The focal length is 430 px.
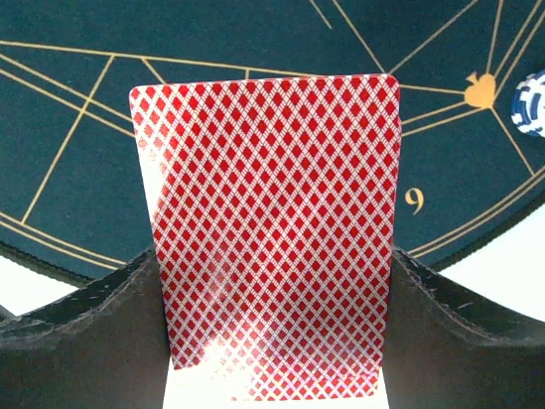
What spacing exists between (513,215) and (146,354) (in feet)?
0.89

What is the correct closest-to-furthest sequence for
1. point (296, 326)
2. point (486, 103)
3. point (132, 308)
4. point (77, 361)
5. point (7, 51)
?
point (77, 361)
point (132, 308)
point (296, 326)
point (7, 51)
point (486, 103)

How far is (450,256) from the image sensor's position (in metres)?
0.29

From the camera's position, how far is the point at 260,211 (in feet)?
0.35

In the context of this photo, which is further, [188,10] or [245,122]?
[188,10]

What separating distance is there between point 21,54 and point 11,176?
0.07 metres

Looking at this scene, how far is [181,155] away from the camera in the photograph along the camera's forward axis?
103 mm

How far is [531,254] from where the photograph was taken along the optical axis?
30.1cm

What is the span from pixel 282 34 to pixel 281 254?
0.541 feet

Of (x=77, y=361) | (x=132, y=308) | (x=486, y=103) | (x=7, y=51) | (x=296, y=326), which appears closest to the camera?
(x=77, y=361)

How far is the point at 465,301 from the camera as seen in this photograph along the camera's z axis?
86 millimetres

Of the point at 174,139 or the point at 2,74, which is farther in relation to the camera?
the point at 2,74

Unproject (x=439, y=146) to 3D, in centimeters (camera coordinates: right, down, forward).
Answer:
(10.5, -3.7, 26.6)

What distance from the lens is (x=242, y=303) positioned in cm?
11.6

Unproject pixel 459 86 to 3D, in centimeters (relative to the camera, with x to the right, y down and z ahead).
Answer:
(11.4, -7.2, 25.7)

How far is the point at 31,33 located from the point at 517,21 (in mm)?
276

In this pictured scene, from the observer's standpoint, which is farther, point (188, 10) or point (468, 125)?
point (468, 125)

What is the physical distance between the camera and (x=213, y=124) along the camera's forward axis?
10.0cm

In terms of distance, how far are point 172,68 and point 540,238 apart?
0.27m

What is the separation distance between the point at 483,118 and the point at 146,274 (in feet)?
0.79

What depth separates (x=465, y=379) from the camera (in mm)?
66

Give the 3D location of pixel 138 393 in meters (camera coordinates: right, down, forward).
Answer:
(-0.030, 0.042, 0.096)

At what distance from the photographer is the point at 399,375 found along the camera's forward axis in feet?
0.34
